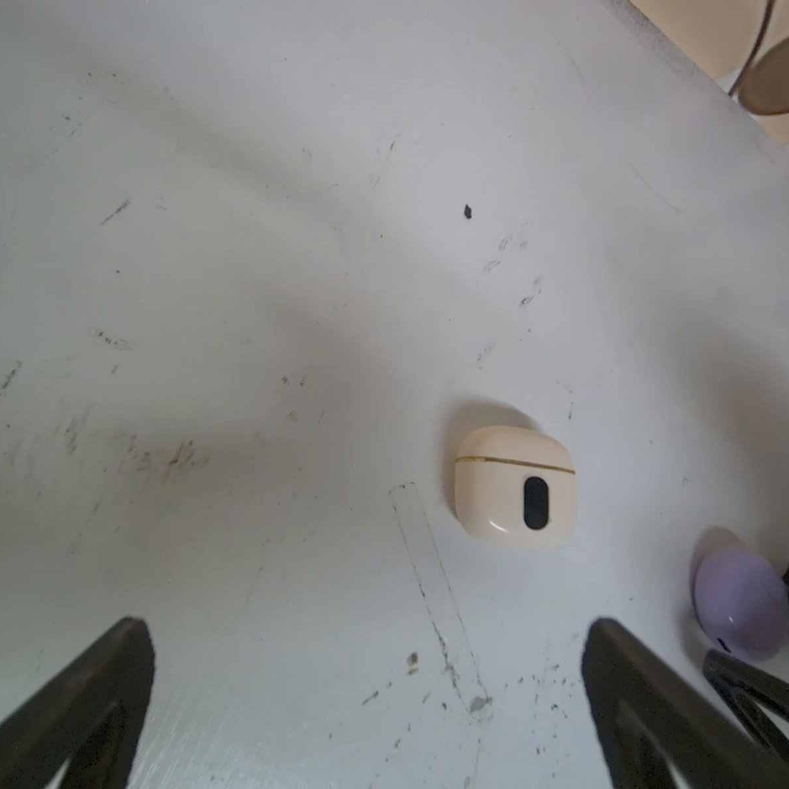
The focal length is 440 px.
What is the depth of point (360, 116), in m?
0.210
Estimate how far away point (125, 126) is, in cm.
16.7
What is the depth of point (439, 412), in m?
0.191
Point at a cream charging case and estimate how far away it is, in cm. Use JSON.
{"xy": [512, 488], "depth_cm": 16.9}
